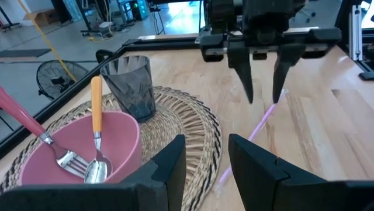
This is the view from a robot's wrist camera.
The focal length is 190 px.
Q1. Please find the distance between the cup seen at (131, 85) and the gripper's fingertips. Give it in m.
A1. 0.253

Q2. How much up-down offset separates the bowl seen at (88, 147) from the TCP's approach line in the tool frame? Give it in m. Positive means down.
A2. 0.111

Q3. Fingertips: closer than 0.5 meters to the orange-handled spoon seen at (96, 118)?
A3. yes

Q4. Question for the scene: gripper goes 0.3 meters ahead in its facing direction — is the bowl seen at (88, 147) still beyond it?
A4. no

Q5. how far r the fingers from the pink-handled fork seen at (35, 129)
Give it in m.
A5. 0.271

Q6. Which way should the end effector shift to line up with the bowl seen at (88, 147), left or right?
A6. left

